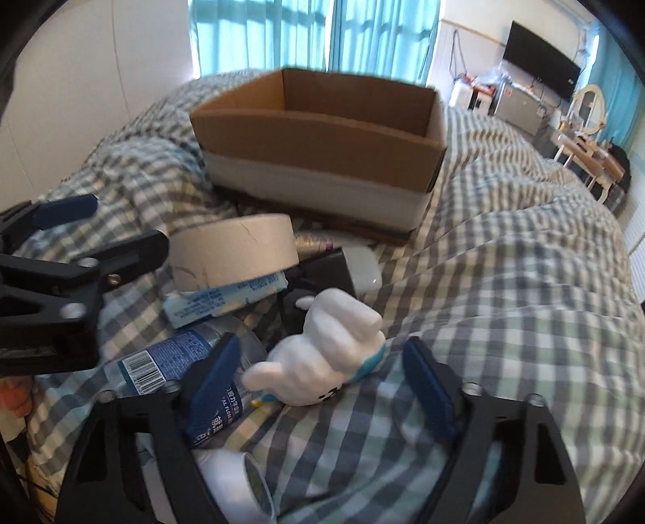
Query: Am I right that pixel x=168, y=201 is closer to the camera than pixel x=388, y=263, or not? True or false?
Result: True.
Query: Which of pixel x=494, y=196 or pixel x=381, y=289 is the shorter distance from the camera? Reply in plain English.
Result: The nearer one is pixel x=381, y=289.
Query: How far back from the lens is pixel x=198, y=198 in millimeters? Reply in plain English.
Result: I'd estimate 219 millimeters.
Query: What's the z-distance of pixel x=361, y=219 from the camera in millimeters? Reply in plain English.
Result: It's about 217 millimeters away.
